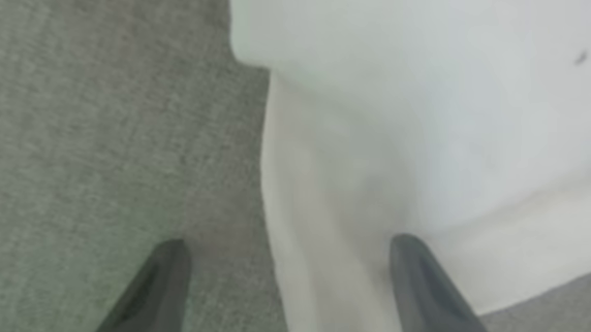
**What's the distance from my viewpoint to the point at (182, 159)? A rough figure will do.**
11 cm

**Checking: how far is the point at (219, 103) from my camera right now? A rough figure will do.**
11 cm

**Depth reading at the point at (292, 87)? A rough figure will do.**
10 cm

